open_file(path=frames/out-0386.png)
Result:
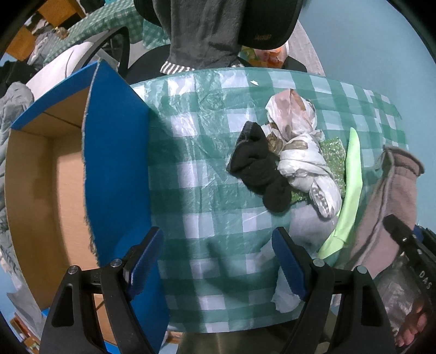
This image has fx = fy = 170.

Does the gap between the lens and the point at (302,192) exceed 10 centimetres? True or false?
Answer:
True
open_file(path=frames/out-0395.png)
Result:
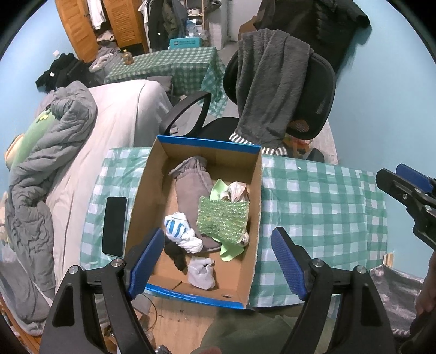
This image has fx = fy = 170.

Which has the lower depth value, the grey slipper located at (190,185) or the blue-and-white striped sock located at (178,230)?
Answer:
Closer: the blue-and-white striped sock
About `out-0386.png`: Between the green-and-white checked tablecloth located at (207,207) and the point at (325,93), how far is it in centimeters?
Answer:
roughly 24.6 centimetres
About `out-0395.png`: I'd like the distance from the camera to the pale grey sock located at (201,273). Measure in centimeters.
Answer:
The pale grey sock located at (201,273) sits about 30.3 centimetres away.
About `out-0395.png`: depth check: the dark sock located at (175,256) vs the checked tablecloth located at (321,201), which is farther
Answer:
The checked tablecloth is farther.
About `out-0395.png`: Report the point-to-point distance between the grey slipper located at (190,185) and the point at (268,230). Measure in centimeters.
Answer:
Roughly 20.9 centimetres in a straight line.
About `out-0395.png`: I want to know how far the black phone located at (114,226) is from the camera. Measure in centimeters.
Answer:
Depth: 37.3 centimetres.
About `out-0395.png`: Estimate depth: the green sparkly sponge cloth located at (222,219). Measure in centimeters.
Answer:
Somewhere near 31.4 centimetres.
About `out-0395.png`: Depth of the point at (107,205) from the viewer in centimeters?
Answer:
About 39.4 centimetres from the camera.
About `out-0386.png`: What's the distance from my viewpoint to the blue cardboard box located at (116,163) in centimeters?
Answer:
Somewhere near 11.9 centimetres.
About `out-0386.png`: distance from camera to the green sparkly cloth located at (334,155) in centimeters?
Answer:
Maybe 18.0 centimetres.
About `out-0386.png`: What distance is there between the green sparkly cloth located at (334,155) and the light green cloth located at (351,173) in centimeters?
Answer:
Best guess: 3.5 centimetres.
